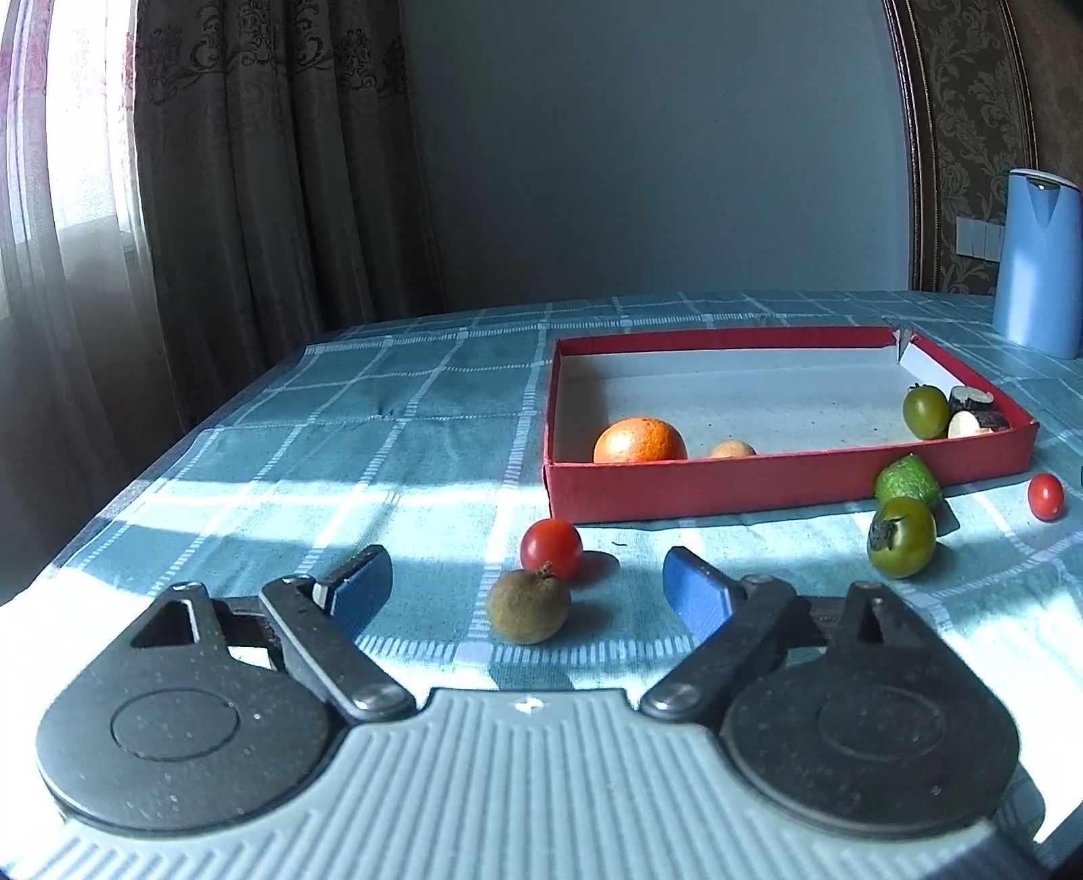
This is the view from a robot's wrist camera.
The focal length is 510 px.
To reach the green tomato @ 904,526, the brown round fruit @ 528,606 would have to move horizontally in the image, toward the right.
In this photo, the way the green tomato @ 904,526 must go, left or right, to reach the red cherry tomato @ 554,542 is left.
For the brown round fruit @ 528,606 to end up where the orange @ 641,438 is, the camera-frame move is 5 cm to the right, 6 cm up and 6 cm forward.
